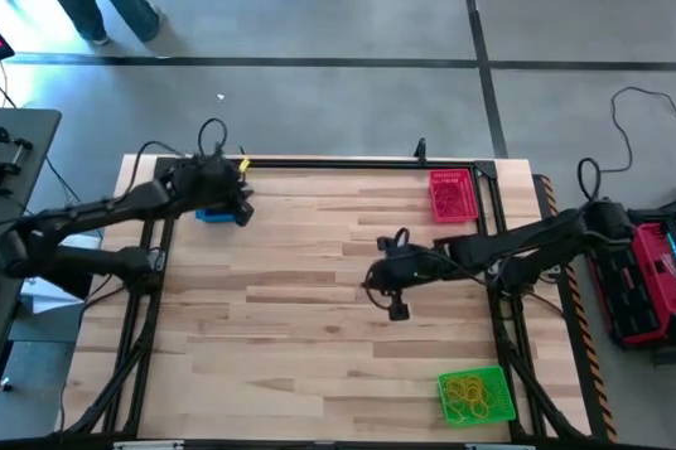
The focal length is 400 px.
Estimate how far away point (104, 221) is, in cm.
73.1
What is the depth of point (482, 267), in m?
0.74
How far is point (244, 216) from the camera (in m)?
0.89
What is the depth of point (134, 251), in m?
0.92
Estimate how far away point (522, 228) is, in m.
0.71
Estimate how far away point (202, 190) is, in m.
0.81
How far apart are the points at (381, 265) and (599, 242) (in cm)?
37.4
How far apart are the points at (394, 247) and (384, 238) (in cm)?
3.3
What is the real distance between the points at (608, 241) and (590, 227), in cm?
5.8
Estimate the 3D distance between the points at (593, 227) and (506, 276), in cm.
23.9
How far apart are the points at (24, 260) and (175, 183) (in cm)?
28.5
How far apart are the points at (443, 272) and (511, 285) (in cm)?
26.2
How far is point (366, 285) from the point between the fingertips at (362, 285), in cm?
2.0
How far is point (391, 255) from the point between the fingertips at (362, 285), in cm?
10.5
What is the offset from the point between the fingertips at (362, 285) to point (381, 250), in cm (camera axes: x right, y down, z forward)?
3.4, -8.5, -6.0
